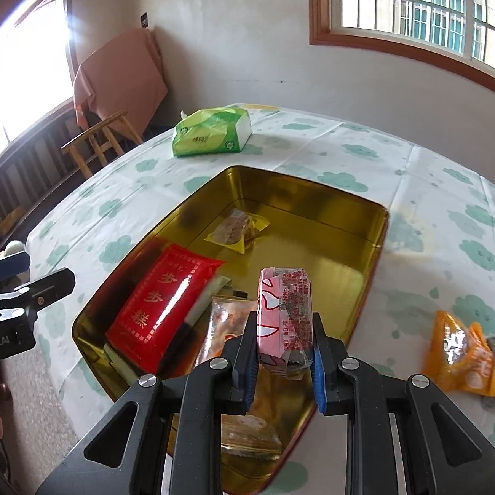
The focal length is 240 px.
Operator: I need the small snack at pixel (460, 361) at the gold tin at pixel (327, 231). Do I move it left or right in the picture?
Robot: Left.
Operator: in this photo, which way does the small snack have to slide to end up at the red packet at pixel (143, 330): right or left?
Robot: Left.
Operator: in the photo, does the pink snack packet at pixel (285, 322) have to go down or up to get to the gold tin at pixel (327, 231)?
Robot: Up.
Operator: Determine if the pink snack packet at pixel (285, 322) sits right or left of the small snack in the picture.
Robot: Left.
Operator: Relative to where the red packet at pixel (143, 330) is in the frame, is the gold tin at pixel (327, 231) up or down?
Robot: Up.
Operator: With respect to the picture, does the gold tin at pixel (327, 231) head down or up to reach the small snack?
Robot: Down.
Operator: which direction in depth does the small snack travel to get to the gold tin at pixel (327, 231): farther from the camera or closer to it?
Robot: Farther.
